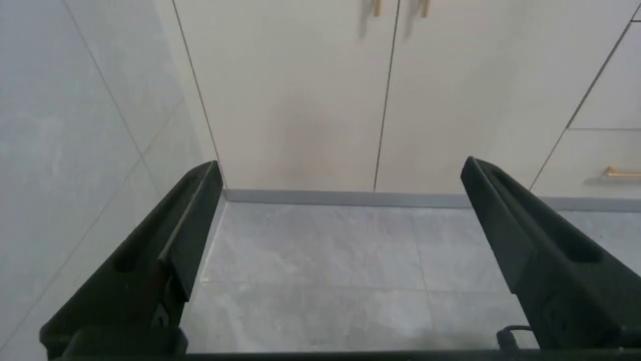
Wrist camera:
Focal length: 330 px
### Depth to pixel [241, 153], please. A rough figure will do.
31 inches

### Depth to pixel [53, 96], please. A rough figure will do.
15 inches

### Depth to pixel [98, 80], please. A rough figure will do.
17 inches

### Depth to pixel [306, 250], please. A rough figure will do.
34 inches

